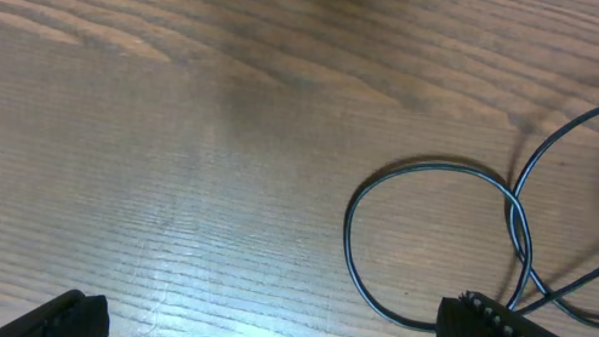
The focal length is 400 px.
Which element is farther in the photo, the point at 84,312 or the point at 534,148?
the point at 534,148

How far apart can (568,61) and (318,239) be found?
0.727 ft

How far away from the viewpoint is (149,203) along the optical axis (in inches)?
10.23

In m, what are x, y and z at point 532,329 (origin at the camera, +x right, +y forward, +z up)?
(0.045, 0.077, -0.031)

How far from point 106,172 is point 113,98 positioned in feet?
0.163

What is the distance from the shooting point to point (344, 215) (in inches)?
10.89

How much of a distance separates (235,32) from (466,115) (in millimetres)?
171

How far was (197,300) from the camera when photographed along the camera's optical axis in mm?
265

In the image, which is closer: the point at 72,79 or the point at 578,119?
the point at 72,79

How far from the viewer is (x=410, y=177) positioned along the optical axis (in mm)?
282

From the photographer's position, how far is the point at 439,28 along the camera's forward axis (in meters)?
0.283

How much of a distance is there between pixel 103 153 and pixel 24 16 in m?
0.103

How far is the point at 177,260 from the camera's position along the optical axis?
26.3cm

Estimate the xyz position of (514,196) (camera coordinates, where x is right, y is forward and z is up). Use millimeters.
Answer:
(152, 288, -20)

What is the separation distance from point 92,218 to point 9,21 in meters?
0.141

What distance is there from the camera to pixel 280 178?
27.1cm

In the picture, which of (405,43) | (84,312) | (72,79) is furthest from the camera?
(405,43)

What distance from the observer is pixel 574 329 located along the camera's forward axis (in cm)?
30.0

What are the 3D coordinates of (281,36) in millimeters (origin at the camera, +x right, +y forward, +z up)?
(-13, 269, 89)

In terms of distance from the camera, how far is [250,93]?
0.876 ft

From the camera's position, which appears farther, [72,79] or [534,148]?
[534,148]

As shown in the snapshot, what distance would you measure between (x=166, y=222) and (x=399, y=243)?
0.162m

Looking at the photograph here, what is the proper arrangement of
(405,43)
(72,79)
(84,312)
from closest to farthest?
(84,312), (72,79), (405,43)
